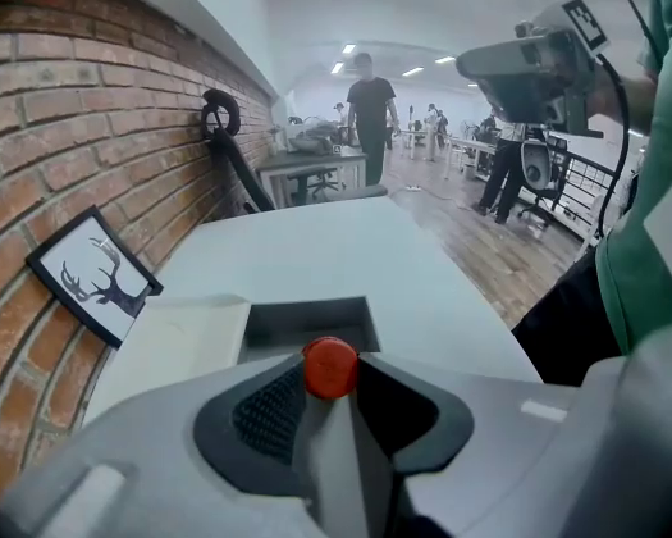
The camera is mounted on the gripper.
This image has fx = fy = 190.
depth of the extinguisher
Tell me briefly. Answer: I can't tell, because I don't see any extinguisher.
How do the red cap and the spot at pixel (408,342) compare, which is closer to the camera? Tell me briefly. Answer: The red cap is closest.
